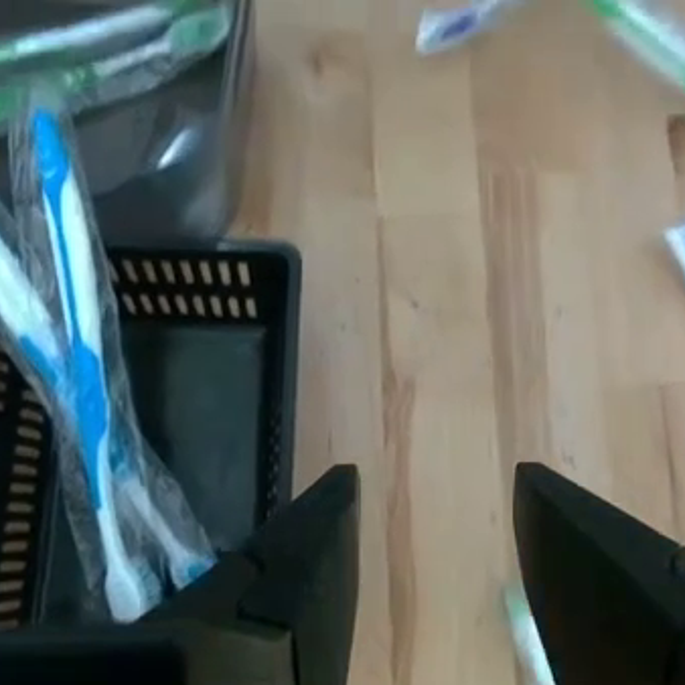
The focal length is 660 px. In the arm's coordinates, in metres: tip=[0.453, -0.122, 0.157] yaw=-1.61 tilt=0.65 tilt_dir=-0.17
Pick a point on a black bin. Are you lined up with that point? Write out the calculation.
Black bin: pixel (195, 406)
Where the gripper would land if it went straight down: (363, 534)
Error right in the image ≈ -0.068 m
Error up in the image ≈ 0.049 m
Image right, in the arm's axes = (cos(yaw), sin(yaw)) = (cos(-1.61), sin(-1.61)) = (-0.039, -0.999)
Image up, in the arm's axes = (-sin(yaw), cos(yaw)) = (0.999, -0.039)
Move = error right × image right + error up × image up = -0.068 × (-0.039, -0.999) + 0.049 × (0.999, -0.039) = (0.052, 0.066) m
Goal = tip + move = (0.453, -0.122) + (0.052, 0.066) = (0.505, -0.056) m
Length of the move = √(0.052² + 0.066²) = 0.084 m
Lined up (within 0.02 m)? 0.084 ≥ 0.02, so no
